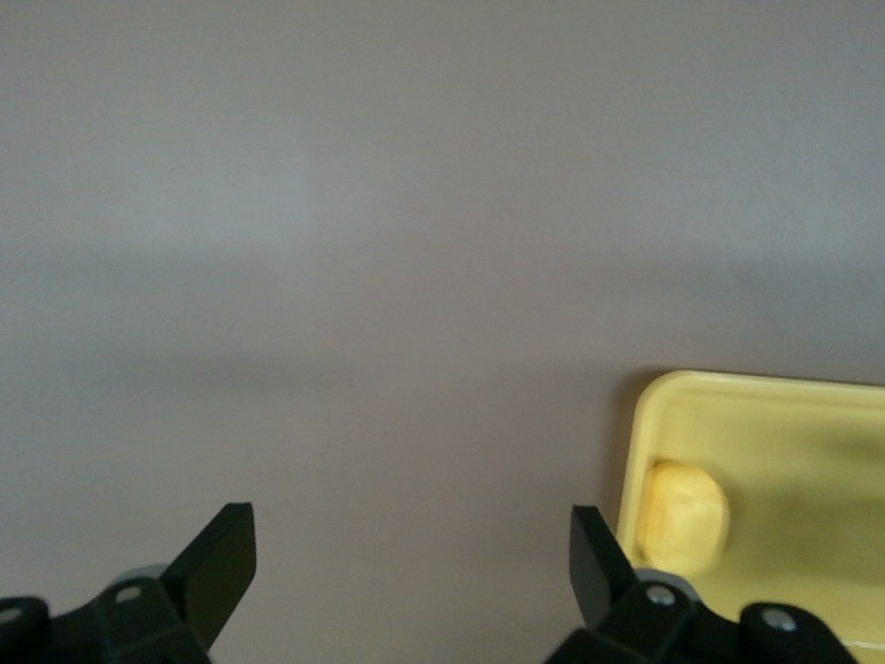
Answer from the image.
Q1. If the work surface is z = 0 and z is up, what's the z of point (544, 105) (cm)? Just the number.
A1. 0.0

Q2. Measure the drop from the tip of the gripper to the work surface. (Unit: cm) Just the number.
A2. 29.6

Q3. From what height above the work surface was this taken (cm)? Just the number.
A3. 44.6

